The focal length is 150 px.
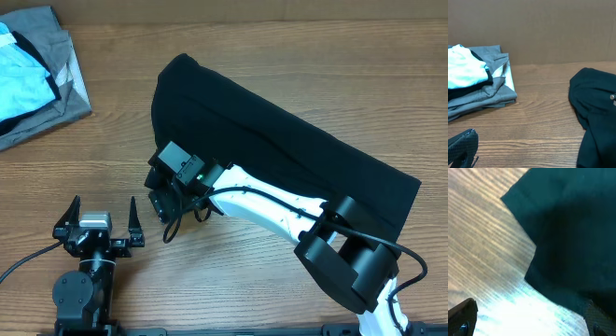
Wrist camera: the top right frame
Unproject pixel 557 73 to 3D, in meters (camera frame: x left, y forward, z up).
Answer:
(-0.090, 0.533, 0.037)

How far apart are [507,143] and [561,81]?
0.256 metres

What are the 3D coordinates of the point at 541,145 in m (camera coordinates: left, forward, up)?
(-0.019, 0.286, -0.116)

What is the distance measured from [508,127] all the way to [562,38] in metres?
0.374

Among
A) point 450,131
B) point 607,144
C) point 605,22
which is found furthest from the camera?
point 605,22

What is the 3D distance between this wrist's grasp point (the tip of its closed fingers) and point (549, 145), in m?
0.207

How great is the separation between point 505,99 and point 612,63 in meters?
0.425

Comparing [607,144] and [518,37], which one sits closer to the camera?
[607,144]

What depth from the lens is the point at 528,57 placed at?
1.981 ft

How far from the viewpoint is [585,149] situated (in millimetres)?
258

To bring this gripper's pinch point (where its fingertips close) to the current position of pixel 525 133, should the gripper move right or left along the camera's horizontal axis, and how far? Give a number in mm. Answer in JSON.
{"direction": "left", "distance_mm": 24}

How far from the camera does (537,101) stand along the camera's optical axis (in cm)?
40.6

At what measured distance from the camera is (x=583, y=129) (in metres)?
0.304

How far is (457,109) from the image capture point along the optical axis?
363 mm

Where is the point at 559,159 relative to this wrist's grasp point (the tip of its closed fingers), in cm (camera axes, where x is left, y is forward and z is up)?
(-3.6, 16.0, -9.6)

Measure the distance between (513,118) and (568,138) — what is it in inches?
5.42

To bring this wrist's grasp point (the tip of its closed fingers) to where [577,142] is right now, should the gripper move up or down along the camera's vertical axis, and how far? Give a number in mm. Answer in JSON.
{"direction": "down", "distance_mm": 78}

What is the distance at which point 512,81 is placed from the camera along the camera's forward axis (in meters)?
0.470

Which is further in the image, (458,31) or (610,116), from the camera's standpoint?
(458,31)

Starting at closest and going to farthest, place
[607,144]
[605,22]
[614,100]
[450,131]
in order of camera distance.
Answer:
[614,100] < [607,144] < [450,131] < [605,22]

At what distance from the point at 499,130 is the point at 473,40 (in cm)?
38.7

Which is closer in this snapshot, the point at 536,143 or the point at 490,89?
the point at 536,143

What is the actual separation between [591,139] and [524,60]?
1.369 ft

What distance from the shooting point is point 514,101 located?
0.412m

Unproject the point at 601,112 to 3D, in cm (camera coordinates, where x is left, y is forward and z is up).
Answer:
(-16.2, 33.5, -6.6)

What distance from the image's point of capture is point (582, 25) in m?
0.518

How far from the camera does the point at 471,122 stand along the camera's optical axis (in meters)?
0.369
